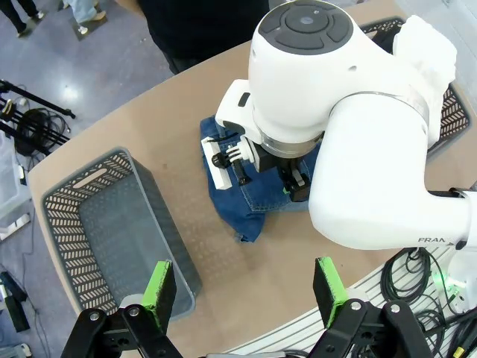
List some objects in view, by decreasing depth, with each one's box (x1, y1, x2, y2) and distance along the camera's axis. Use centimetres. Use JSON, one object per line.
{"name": "clear plastic bin", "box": [0, 142, 31, 219], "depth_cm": 143.5}
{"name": "black tripod", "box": [0, 80, 75, 155], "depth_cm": 99.4}
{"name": "gray plastic basket", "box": [42, 148, 201, 318], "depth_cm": 53.7}
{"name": "blue denim jeans", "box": [200, 116, 319, 242], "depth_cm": 47.5}
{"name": "black plastic basket", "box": [361, 17, 470, 157], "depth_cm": 46.4}

